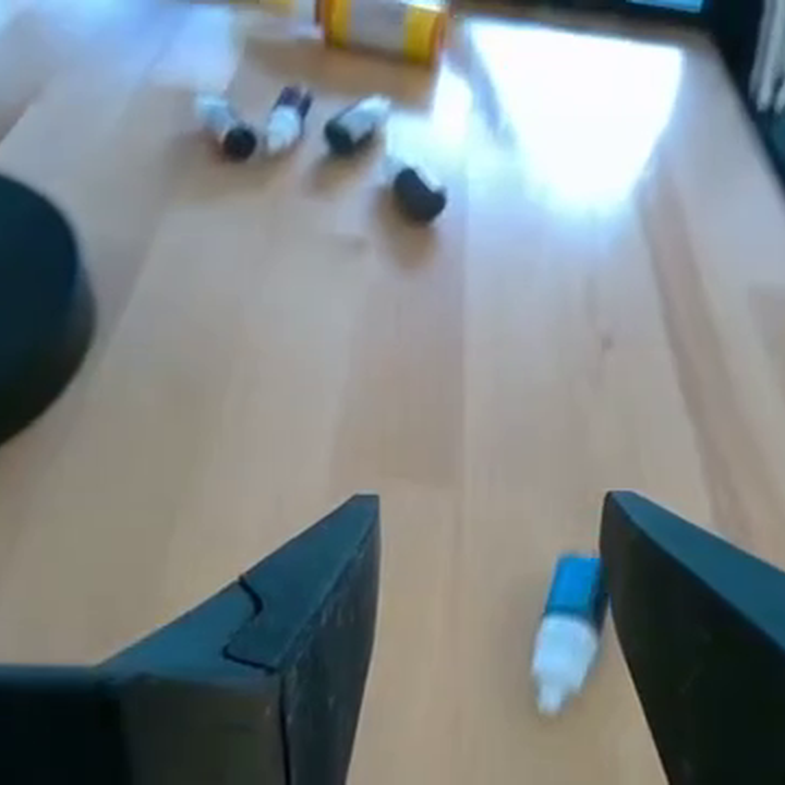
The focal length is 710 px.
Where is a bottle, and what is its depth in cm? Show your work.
Location: (576, 607)
Opposite edges: (551, 713), (586, 556)
Apparent size = sqrt((586 - 551)^2 + (713 - 556)^2) = 161 px
Actual size ≈ 4.9 cm
Distance = focal length * actual size / apparent size = 710 * 4.9 / 161 = 21.6 cm
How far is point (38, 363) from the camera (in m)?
0.24
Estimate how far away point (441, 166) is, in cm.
38.6
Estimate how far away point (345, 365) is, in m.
0.29
